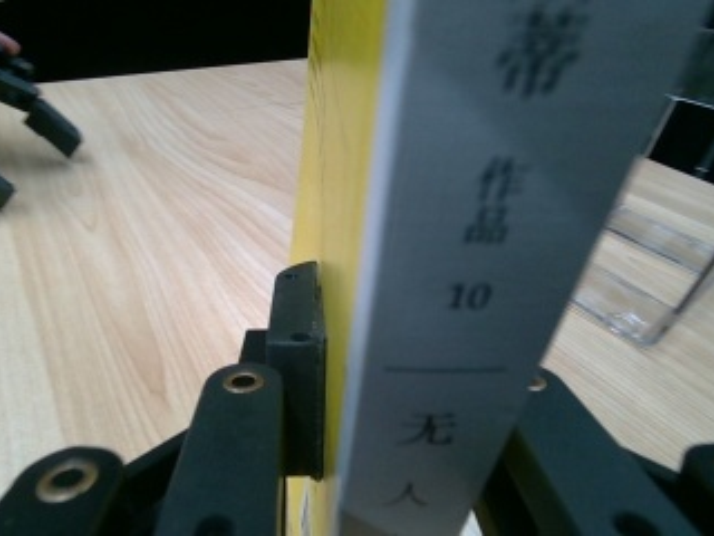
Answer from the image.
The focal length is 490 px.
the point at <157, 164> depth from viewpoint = 14 inches
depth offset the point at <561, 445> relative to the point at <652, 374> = -7 inches
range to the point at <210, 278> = 10 inches
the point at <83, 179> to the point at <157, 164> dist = 2 inches
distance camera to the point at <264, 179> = 14 inches
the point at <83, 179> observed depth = 13 inches
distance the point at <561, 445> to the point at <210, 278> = 9 inches
